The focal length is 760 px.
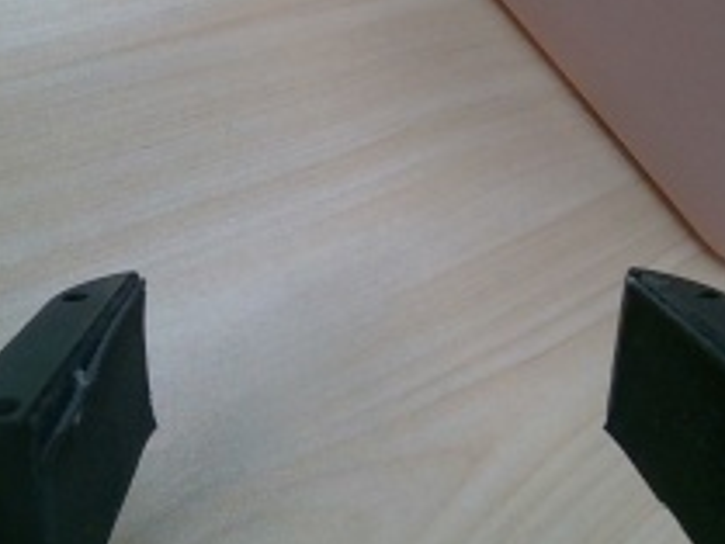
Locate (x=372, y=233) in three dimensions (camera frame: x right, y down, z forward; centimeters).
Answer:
(0.2, -1.0, 19.2)

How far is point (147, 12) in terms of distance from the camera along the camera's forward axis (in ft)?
0.652

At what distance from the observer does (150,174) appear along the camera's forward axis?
17.7 centimetres

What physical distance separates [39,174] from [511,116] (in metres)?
0.135

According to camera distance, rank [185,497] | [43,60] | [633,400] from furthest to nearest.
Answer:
[43,60] > [185,497] > [633,400]

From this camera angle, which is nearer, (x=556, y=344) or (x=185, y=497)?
(x=185, y=497)

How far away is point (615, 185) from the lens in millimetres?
230

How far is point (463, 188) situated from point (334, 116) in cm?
4.0

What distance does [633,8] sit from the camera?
8.27 inches

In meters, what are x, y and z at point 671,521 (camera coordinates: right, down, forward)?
(0.073, 0.059, 0.183)

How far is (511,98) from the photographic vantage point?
0.762 feet

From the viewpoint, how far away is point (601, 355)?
0.657 feet

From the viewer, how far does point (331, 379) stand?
0.170 metres

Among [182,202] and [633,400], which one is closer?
[633,400]

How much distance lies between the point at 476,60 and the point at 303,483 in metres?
0.142

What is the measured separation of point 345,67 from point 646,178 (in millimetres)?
98

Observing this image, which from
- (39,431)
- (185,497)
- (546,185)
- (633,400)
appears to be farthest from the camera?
(546,185)

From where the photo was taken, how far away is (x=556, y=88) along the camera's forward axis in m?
0.241

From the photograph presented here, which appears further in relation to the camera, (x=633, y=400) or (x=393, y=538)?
(x=393, y=538)

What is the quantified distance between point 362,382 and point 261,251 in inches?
1.54

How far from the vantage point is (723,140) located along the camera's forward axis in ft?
0.676

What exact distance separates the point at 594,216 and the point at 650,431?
0.443 ft

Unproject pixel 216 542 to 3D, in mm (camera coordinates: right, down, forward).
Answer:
(-29, 53, 146)
